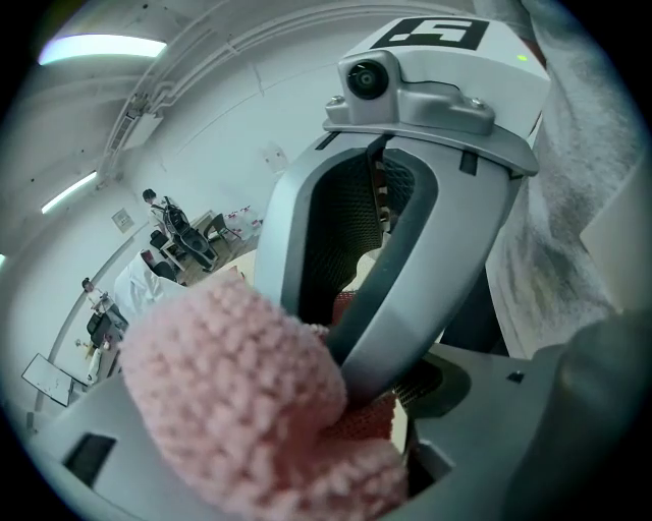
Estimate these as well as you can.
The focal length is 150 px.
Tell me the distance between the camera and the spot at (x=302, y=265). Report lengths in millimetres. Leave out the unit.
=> 60
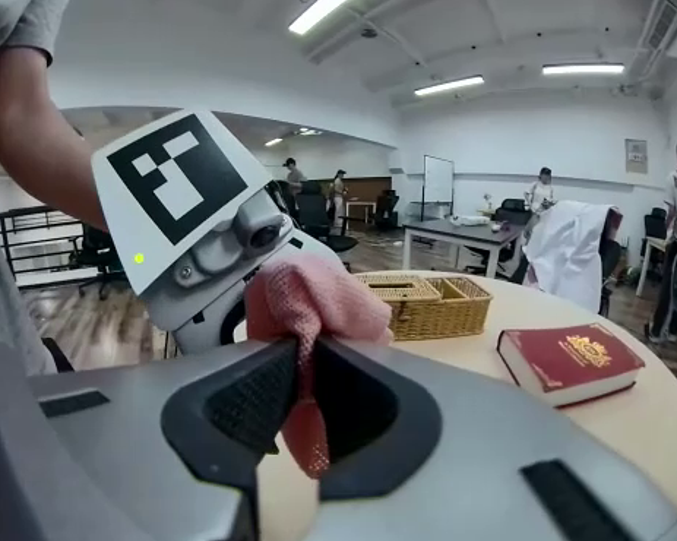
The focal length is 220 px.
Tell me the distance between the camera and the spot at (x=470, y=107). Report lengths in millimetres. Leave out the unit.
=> 3547
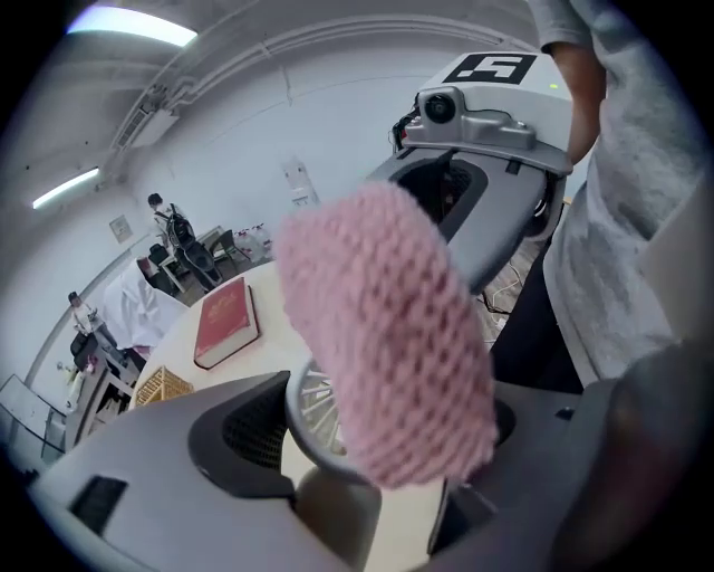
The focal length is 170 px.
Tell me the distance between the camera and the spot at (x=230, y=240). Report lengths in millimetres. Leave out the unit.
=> 2362
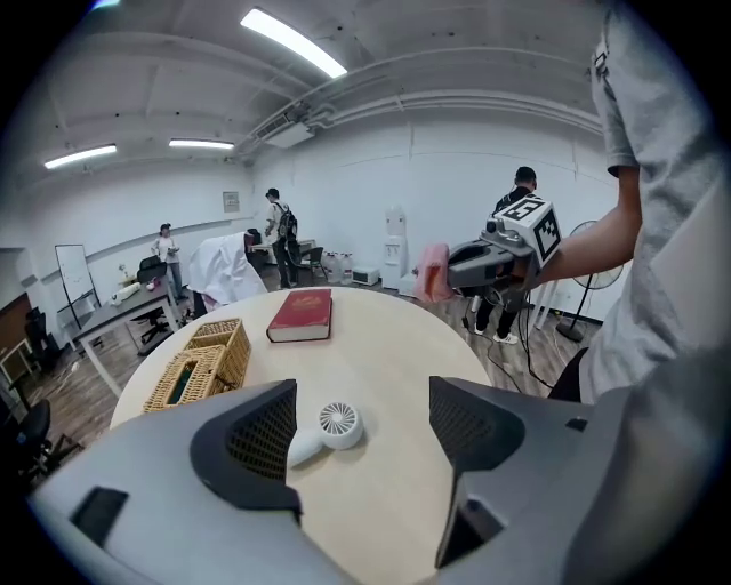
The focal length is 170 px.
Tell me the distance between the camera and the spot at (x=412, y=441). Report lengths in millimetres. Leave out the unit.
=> 221
